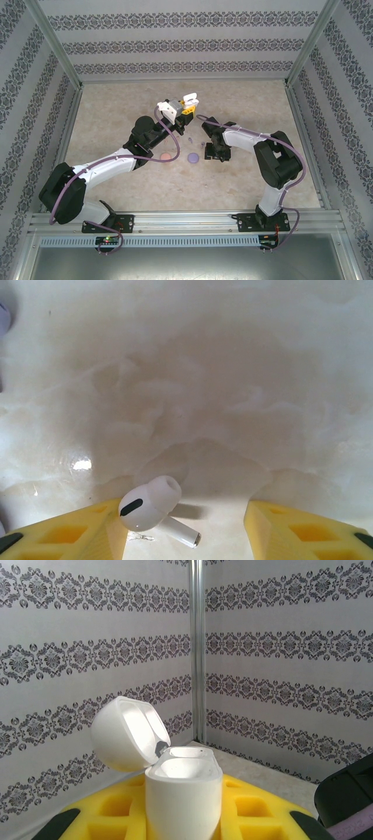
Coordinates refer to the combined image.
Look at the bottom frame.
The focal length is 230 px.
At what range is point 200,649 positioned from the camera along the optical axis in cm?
77.9

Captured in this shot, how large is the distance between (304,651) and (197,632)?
334 millimetres

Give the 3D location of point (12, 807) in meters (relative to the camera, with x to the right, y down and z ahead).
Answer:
(-0.345, 0.213, 0.458)

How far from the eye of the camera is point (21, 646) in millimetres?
428

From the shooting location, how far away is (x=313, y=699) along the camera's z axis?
0.595m

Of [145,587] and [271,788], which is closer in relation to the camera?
[271,788]

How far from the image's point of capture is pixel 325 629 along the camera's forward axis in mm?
539

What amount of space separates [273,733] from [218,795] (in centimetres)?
68.9

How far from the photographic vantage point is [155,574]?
2.045ft

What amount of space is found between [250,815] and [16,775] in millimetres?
534

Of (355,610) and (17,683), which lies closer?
(17,683)

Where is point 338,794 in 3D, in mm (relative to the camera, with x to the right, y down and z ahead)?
(113, 67, 165)

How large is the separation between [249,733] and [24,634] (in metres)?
0.651

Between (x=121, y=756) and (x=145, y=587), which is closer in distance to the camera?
(x=121, y=756)

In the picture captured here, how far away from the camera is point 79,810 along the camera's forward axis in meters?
0.065

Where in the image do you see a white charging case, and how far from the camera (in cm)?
(183,793), 5.8 cm

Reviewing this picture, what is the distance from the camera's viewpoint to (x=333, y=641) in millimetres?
533

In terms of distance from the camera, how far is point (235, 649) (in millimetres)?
707
